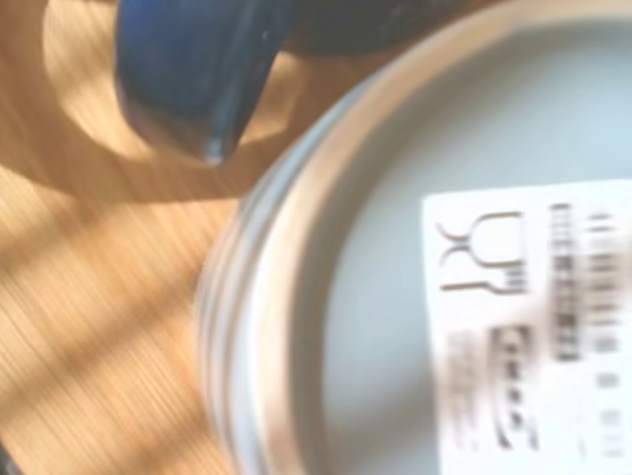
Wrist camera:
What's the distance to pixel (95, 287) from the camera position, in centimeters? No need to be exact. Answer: approximately 17 cm
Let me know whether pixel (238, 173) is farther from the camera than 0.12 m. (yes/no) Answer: yes
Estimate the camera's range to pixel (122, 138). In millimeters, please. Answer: approximately 169 mm
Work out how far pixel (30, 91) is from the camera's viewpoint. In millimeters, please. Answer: approximately 167 mm
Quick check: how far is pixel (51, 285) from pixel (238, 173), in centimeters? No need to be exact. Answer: approximately 5 cm
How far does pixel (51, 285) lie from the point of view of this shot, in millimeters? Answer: approximately 166 mm
